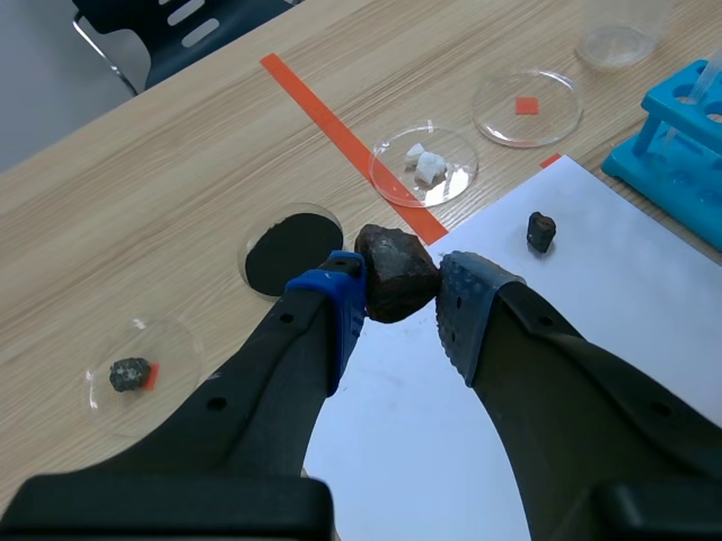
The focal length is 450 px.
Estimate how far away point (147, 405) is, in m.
0.321
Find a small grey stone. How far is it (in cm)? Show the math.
Position in the image: (131, 373)
Edge pixels: (128, 358), (131, 389)
Size in the image = √((131 − 128)² + (389 − 358)²) = 31 px
Physical size ≈ 2.3 cm
Depth = focal length × physical size / size in the image = 450 × 2.3 / 31 = 33.4 cm
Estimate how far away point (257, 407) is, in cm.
7.5
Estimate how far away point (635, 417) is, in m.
0.068
